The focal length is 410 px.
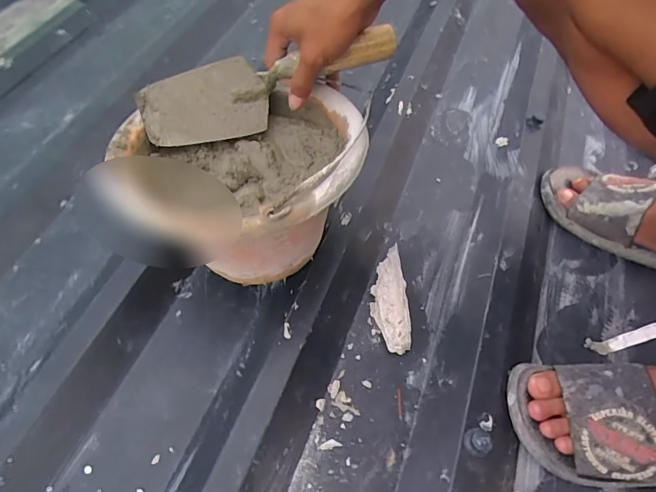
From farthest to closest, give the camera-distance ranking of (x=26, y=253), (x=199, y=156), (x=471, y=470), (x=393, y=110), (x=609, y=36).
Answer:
(x=393, y=110) > (x=26, y=253) > (x=199, y=156) > (x=471, y=470) > (x=609, y=36)

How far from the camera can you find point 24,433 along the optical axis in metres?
0.40

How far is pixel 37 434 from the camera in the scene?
407 millimetres

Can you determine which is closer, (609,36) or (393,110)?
(609,36)

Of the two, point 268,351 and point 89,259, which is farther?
point 89,259

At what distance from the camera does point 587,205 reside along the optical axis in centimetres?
56.5

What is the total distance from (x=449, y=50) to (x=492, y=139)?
0.23 metres

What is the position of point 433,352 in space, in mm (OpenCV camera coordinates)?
(126, 127, 490)

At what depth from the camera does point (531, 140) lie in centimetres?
64.4

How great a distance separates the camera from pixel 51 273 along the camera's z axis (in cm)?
52.3

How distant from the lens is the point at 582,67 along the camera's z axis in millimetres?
376

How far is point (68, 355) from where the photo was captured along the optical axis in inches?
17.29

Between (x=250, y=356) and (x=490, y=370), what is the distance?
0.27m

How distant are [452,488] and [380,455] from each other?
76 millimetres

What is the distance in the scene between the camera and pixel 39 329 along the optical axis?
0.48 meters

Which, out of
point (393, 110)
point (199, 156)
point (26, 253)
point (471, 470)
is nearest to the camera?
point (471, 470)

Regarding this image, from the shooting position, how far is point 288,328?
464 mm

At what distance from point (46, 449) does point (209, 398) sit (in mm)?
159

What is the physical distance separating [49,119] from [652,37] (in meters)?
0.79

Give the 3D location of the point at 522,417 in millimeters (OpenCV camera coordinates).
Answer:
(204, 179, 430)

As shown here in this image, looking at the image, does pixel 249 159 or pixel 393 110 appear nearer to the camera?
pixel 249 159

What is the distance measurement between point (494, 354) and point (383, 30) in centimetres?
37.5

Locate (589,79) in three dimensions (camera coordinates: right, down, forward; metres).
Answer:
(0.241, -0.154, 0.378)
